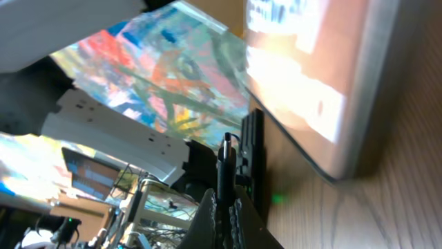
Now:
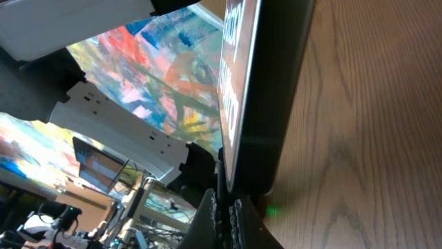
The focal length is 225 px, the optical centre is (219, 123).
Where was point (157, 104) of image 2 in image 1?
[146, 105]
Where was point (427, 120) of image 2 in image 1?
[423, 94]
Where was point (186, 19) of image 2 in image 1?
[168, 15]
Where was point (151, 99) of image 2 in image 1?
[139, 101]
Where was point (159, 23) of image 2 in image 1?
[140, 22]
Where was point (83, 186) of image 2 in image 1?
[77, 196]
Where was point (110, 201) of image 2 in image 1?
[107, 208]
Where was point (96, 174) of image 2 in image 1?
[90, 183]
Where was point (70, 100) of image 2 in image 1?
[62, 110]
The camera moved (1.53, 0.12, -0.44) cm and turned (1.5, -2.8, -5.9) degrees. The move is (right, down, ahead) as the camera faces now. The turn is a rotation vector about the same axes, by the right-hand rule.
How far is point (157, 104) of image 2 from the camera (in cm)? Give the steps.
Same point in image 1: (146, 105)
Lens distortion: small
Corrected for the turn = (146, 105) rotated by (-1.5, 2.8, 5.9) degrees = (160, 104)
Parallax in x = 160 - 157 = 3 px, too small to triangulate
Depth by eye ≈ 126.2 cm
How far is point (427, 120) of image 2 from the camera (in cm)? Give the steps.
Same point in image 1: (423, 94)
Lens distortion: small
Corrected for the turn = (423, 94) rotated by (-1.5, 2.8, 5.9) degrees = (445, 121)
Parallax in x = 445 - 427 = 18 px
Pixels from centre = 445 - 219 = 226 px
Depth = (focal length · move right - pixels from centre · move ahead) / parallax = (225 · 1.53 - 226 · (-0.44)) / 18 = (344.25 - (-99.44)) / 18 = 443.69 / 18 = 24.6 cm
